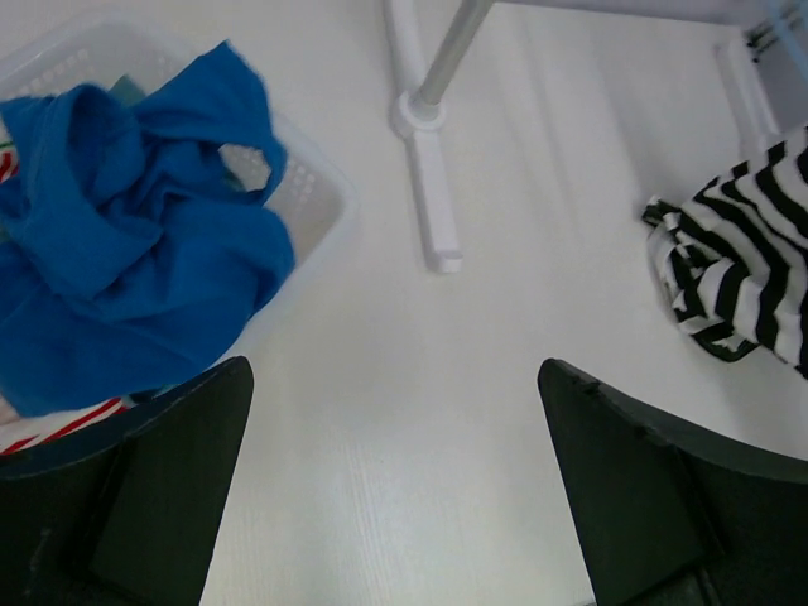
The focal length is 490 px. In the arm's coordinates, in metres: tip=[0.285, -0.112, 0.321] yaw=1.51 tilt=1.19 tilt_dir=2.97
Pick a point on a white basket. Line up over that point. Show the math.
White basket: at (105, 44)
Where the gripper would land: (308, 431)
Error right in the image ≈ -0.187 m
Error up in the image ≈ 0.286 m
Image right, in the arm's axes = (cos(yaw), sin(yaw)) = (cos(1.51), sin(1.51)) = (0.061, 0.998)
Image up, in the arm's axes = (-sin(yaw), cos(yaw)) = (-0.998, 0.061)
Move = error right × image right + error up × image up = -0.187 × (0.061, 0.998) + 0.286 × (-0.998, 0.061) = (-0.297, -0.169) m
Target = tip + move = (0.285, -0.112) + (-0.297, -0.169) = (-0.012, -0.281) m
Length of the move = √((-0.297)² + (-0.169)²) = 0.342 m
Lined up already (within 0.02 m)? 0.342 ≥ 0.02, so no
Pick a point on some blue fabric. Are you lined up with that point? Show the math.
Blue fabric: at (139, 264)
Where the gripper would land: (308, 431)
Error right in the image ≈ -0.122 m
Error up in the image ≈ 0.089 m
Image right, in the arm's axes = (cos(yaw), sin(yaw)) = (cos(1.51), sin(1.51)) = (0.061, 0.998)
Image up, in the arm's axes = (-sin(yaw), cos(yaw)) = (-0.998, 0.061)
Move = error right × image right + error up × image up = -0.122 × (0.061, 0.998) + 0.089 × (-0.998, 0.061) = (-0.096, -0.116) m
Target = tip + move = (0.285, -0.112) + (-0.096, -0.116) = (0.189, -0.228) m
Length of the move = √((-0.096)² + (-0.116)²) = 0.151 m
Lined up (within 0.02 m)? 0.151 ≥ 0.02, so no
